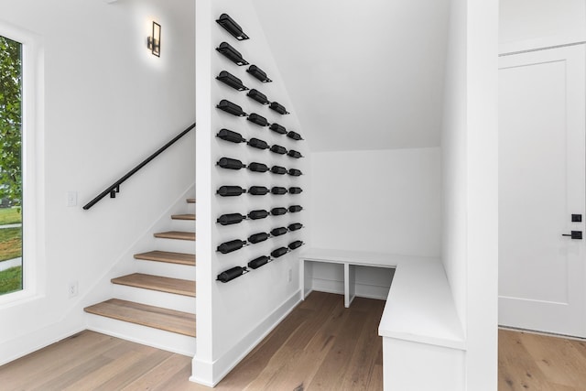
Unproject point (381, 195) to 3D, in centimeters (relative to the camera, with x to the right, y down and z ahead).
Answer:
(95, 0, 334)

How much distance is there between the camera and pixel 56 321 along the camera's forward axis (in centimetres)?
230

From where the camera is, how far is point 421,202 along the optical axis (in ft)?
10.5

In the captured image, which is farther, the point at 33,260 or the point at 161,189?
the point at 161,189

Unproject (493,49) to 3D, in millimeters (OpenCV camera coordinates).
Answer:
(811, -587, 1261)

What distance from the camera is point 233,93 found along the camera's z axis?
82.2 inches

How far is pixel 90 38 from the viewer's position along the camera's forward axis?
258 centimetres

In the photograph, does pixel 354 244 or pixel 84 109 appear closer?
pixel 84 109

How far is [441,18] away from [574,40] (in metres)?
1.17

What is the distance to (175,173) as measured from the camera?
11.5ft

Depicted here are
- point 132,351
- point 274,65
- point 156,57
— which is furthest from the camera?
point 156,57

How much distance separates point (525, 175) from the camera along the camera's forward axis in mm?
2551

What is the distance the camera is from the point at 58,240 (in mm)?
2346

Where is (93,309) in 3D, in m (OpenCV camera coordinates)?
(-1.57, 0.90, 2.47)

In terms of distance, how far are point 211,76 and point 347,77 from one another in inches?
50.0

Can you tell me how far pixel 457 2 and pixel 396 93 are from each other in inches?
40.5

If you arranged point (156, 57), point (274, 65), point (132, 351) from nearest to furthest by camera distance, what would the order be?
point (132, 351) → point (274, 65) → point (156, 57)

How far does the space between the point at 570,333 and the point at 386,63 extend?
2.54 meters

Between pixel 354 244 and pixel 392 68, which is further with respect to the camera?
pixel 354 244

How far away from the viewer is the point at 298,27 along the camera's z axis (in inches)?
95.2

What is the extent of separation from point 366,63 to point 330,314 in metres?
2.22

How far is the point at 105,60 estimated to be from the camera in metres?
2.70

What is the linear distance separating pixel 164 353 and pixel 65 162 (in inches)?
63.5
